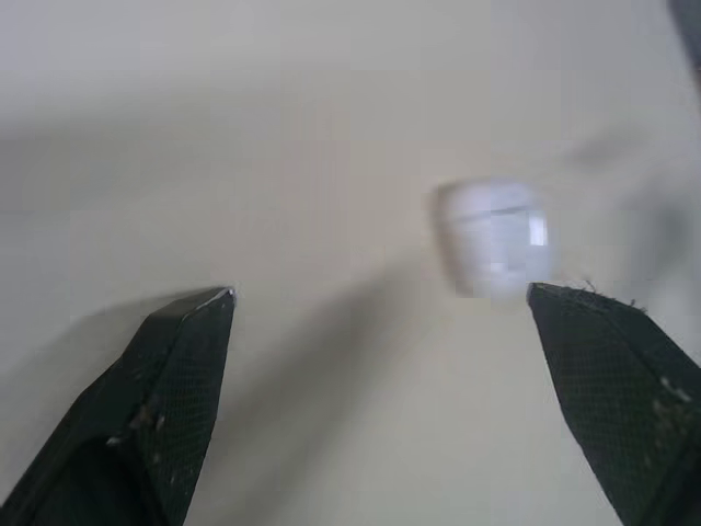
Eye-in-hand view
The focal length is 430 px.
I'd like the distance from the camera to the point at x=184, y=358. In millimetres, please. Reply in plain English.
The camera sees the point at x=184, y=358 at a depth of 70 mm.
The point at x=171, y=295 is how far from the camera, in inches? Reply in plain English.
The point at x=171, y=295 has a depth from the camera of 4 in.
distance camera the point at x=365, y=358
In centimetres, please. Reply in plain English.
From the lens, the point at x=365, y=358 is about 12 cm away.
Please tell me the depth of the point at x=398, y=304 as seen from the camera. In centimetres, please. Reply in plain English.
The range from the camera to the point at x=398, y=304 is 13 cm.
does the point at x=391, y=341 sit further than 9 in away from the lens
No
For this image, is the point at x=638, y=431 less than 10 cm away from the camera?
Yes
